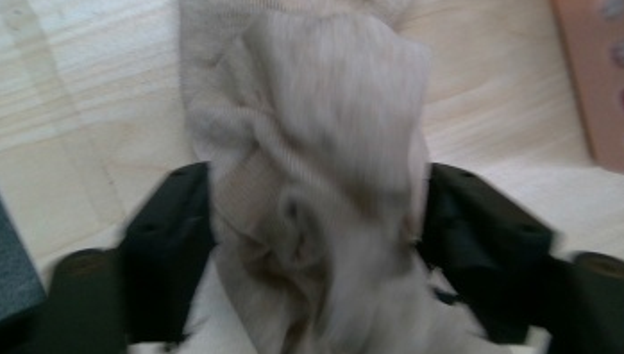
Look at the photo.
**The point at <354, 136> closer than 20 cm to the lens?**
Yes

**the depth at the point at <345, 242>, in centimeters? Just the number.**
9.4

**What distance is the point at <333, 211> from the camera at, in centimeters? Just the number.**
9.3

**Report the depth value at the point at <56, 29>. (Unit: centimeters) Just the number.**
11.8

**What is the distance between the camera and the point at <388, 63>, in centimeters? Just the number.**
9.3

